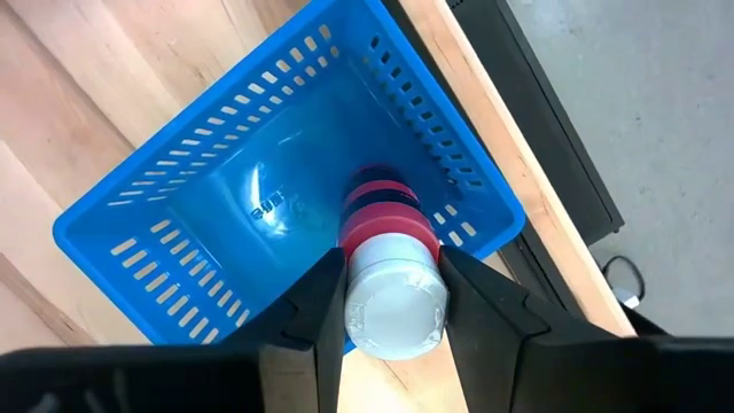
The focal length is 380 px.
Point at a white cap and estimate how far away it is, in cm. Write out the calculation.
Location: (396, 291)
Opposite edges: (390, 360), (403, 234)
Size in the image = √((403 - 390)² + (360 - 234)²) = 127 px
Actual size ≈ 3.3 cm
Depth = focal length × actual size / size in the image = 380 × 3.3 / 127 = 9.9 cm
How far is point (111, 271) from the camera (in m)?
0.153
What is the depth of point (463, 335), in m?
0.092
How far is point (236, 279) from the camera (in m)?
0.206
